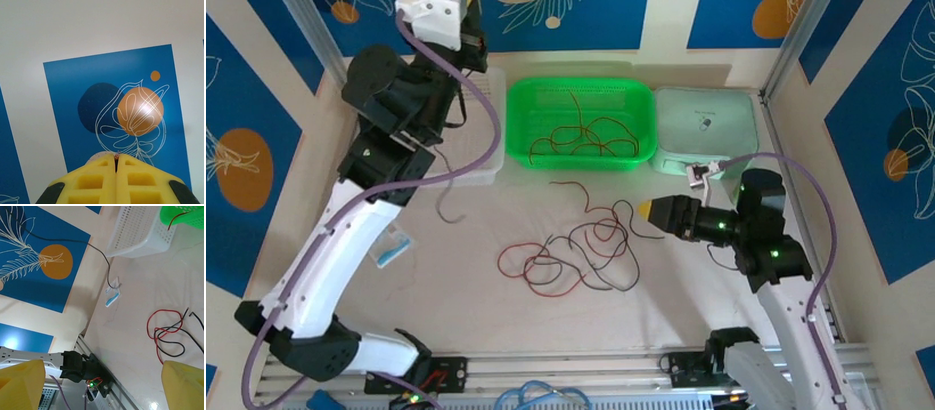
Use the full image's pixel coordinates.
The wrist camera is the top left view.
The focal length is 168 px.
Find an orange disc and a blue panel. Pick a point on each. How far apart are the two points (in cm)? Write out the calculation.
Orange disc: pixel (140, 111), depth ≈ 55.0 cm
Blue panel: pixel (84, 76), depth ≈ 50.4 cm
Difference in the image plane ≈ 20.7 cm
Depth difference = 55.0 − 50.4 = 4.6 cm
Distance = √(difference in the image plane² + depth difference²) = √(20.7² + 4.6²) = 21.2 cm
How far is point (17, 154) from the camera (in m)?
0.477
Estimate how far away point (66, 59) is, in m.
0.489
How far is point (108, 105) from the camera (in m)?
0.525
